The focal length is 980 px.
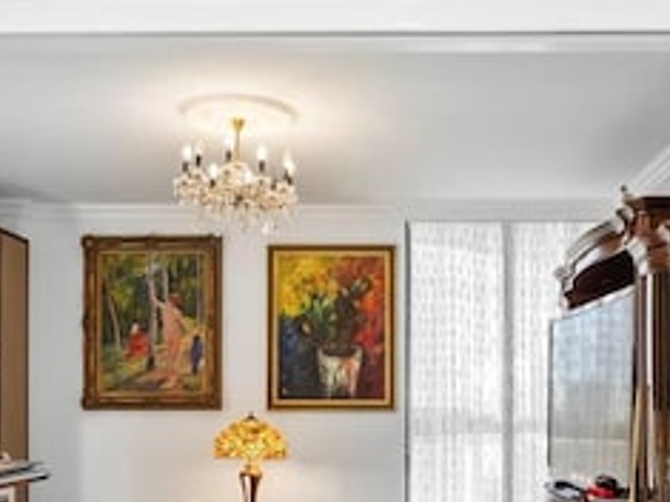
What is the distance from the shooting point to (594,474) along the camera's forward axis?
507cm

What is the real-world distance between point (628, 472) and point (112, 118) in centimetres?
310

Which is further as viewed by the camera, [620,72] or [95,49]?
[620,72]

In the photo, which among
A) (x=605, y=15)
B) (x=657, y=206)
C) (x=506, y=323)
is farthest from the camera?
(x=506, y=323)

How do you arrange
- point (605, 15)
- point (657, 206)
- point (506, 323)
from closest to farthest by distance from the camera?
point (605, 15)
point (657, 206)
point (506, 323)

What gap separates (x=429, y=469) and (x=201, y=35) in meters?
5.12

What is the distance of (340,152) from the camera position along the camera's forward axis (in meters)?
5.83

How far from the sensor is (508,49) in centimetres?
259

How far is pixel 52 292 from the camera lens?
745cm

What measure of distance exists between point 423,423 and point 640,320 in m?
3.06

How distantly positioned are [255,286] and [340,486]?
1600 mm

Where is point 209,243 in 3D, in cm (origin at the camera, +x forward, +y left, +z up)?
(734, 90, 3)

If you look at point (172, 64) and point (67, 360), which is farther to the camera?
point (67, 360)

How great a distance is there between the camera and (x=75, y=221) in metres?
7.50

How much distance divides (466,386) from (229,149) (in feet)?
8.69

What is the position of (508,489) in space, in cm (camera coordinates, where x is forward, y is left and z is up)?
(703, -129, -176)

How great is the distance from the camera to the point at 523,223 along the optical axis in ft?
23.9

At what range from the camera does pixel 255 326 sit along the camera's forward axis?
7282 millimetres

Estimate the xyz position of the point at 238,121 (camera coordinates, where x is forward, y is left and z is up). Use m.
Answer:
(5.03, 0.47, 0.62)

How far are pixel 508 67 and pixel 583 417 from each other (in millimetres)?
2097

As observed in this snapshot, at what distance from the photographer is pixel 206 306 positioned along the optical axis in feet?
23.9

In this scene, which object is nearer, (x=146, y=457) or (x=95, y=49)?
(x=95, y=49)

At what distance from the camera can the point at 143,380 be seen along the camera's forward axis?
7.28 m
